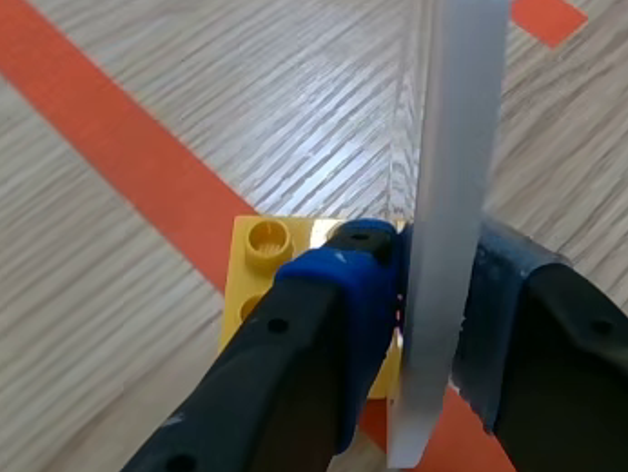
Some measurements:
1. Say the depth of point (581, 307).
11 cm
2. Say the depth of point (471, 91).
9 cm
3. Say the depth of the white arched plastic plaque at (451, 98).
9 cm
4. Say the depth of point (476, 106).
9 cm
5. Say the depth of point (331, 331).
11 cm
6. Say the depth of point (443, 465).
14 cm
